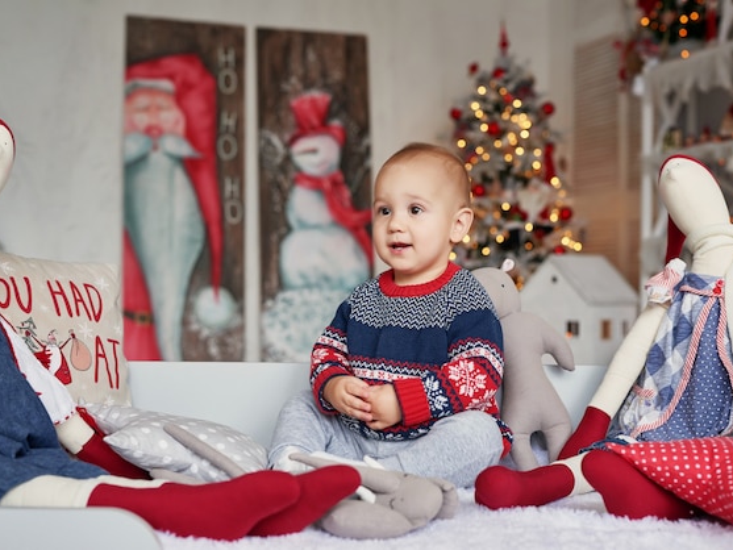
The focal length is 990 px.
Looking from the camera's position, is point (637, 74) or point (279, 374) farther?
point (637, 74)

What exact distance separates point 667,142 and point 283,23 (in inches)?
81.3

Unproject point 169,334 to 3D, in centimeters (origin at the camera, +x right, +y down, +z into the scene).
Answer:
(-98, 30, 489)

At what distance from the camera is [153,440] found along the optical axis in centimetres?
155

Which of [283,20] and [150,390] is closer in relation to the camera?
[150,390]

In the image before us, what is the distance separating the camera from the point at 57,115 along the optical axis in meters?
4.81

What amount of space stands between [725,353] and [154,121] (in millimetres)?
3708

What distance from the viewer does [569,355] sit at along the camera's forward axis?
1.91m

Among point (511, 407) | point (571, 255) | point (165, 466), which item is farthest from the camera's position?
point (571, 255)

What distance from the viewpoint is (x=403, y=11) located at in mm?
5467

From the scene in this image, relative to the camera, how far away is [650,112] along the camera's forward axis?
185 inches

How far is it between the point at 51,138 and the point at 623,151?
9.61 feet

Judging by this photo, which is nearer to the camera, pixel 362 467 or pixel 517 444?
pixel 362 467

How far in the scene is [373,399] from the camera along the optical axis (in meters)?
1.61

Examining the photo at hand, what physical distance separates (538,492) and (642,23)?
3607 mm

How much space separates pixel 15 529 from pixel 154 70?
13.3ft

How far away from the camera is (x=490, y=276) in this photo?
191 centimetres

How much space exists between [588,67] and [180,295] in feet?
8.42

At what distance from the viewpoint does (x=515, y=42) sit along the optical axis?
18.9ft

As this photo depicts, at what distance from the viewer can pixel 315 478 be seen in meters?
1.24

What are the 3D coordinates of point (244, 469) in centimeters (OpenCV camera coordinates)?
(-19, 31, 156)

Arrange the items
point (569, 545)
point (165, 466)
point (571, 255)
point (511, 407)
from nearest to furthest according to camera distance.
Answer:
point (569, 545)
point (165, 466)
point (511, 407)
point (571, 255)

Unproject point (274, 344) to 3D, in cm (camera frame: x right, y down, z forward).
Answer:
(-47, 35, 503)
